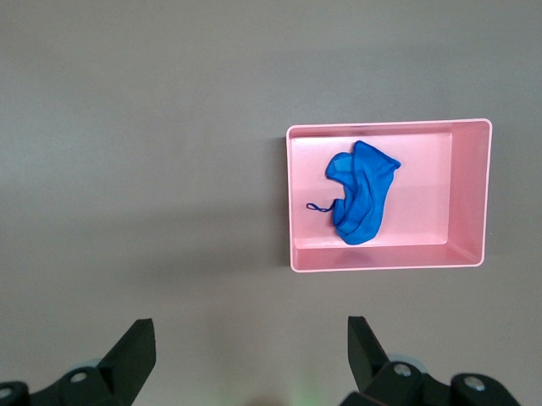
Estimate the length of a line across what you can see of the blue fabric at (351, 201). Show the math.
Real size ≈ 16.8 cm
Edge pixels: (336, 229), (379, 150)
Size in pixels = √((379 - 336)² + (229 - 150)²) = 90 px
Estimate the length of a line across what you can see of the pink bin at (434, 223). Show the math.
Real size ≈ 33.5 cm
Edge pixels: (289, 199), (487, 192)
Size in pixels = √((487 - 289)² + (199 - 192)²) = 198 px
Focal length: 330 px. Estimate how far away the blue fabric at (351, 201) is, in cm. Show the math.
Depth = focal length × real size / size in pixels = 330 × 16.8 / 90 = 61.6 cm
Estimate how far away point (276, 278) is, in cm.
66.0
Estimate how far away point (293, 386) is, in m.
0.696
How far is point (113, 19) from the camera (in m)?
0.591
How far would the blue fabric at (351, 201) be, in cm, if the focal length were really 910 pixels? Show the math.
Depth = focal length × real size / size in pixels = 910 × 16.8 / 90 = 169.9 cm
